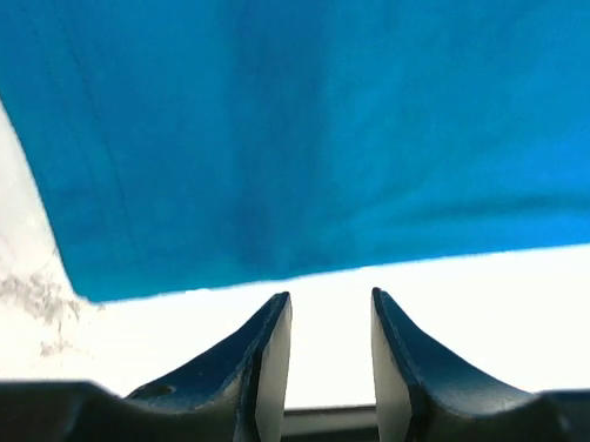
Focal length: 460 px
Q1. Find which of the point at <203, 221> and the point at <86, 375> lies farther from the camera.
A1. point at <86, 375>

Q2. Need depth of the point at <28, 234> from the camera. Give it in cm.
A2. 15.8

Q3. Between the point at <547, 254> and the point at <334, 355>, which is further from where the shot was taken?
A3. point at <334, 355>

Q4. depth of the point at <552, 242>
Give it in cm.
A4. 16.9

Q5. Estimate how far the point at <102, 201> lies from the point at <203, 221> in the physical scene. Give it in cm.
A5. 3.1

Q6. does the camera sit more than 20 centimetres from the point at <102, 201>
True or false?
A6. false

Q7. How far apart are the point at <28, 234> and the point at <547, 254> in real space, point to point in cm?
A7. 18.8

